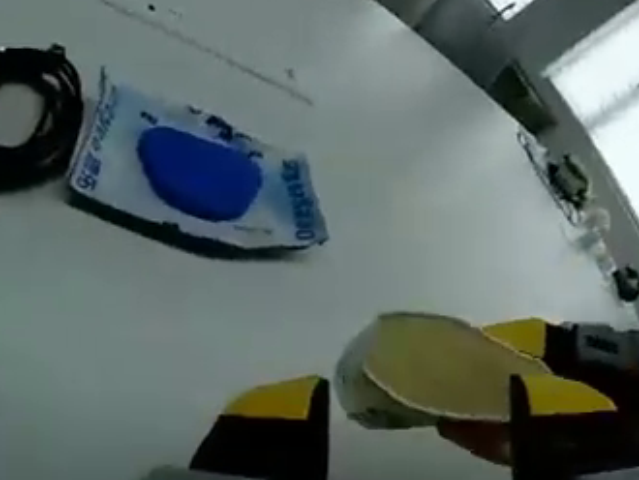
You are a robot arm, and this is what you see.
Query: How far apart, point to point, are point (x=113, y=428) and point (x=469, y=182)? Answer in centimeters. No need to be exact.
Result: Roughly 68 centimeters
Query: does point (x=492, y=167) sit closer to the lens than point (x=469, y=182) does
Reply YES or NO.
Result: NO
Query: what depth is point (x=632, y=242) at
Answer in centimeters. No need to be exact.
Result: Roughly 177 centimeters
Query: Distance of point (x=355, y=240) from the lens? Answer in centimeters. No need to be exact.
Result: Roughly 41 centimeters
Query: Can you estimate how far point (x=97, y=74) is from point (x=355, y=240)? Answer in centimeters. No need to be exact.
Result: Roughly 29 centimeters
